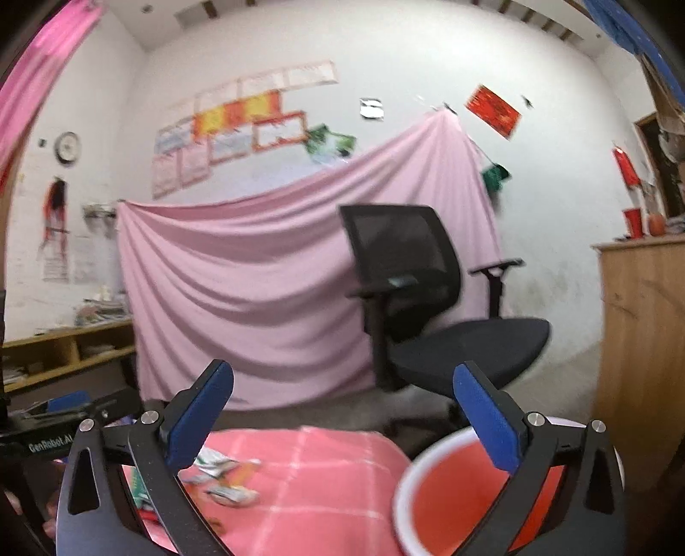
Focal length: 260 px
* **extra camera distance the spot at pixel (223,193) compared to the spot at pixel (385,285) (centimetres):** 64.6
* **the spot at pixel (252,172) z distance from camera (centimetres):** 116.2
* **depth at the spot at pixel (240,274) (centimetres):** 110.5
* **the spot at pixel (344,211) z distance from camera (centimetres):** 84.1
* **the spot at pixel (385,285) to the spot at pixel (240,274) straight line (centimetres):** 79.1
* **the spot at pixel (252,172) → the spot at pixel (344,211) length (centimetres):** 63.3
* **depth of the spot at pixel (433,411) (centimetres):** 113.1
